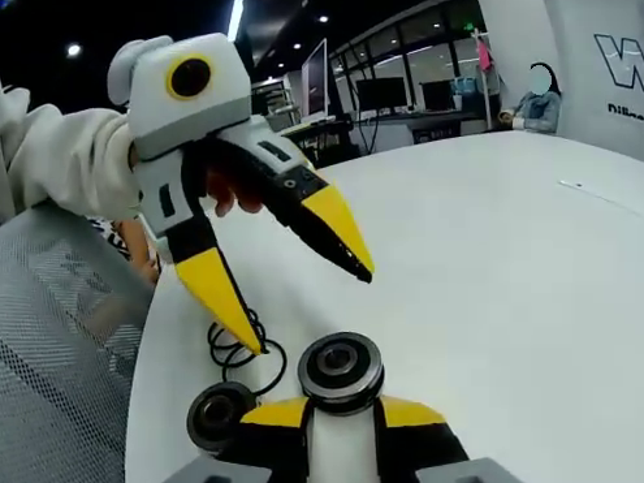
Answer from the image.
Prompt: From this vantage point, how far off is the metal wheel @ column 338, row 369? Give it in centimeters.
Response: 12 centimeters.

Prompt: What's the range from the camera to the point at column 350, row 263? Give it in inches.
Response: 5 inches.

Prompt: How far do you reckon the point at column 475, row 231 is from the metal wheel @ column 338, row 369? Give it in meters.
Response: 0.19 meters.

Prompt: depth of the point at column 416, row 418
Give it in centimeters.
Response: 7 centimeters.

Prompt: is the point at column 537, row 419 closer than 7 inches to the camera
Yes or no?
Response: Yes.

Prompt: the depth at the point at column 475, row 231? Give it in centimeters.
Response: 23 centimeters.

